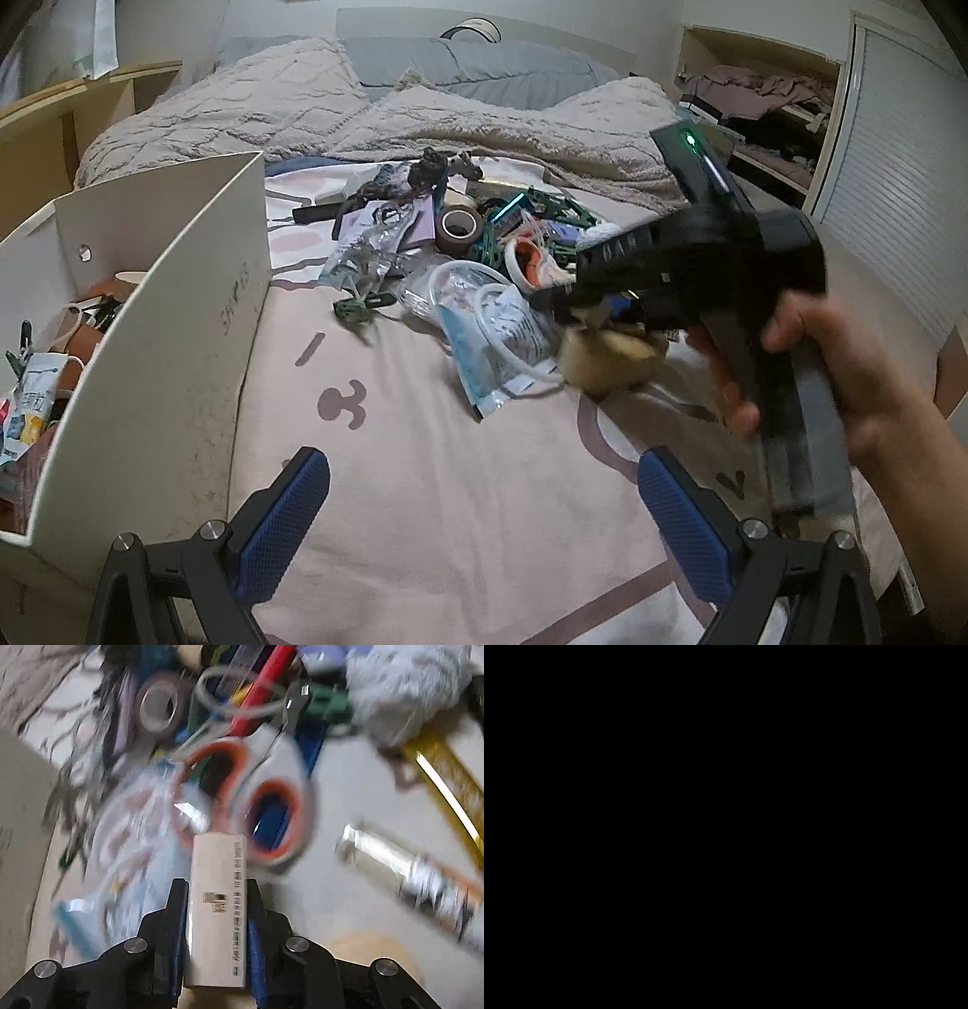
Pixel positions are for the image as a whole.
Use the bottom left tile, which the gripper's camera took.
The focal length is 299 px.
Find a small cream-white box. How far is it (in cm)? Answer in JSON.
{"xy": [218, 891], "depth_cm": 9.7}
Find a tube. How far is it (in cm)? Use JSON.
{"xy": [423, 887], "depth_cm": 8.2}
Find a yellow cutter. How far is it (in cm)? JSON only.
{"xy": [466, 805], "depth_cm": 8.0}
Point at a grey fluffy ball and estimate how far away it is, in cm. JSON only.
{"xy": [408, 679], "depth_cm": 8.2}
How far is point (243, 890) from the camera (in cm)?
9.8
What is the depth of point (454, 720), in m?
0.092
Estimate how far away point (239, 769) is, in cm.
12.9
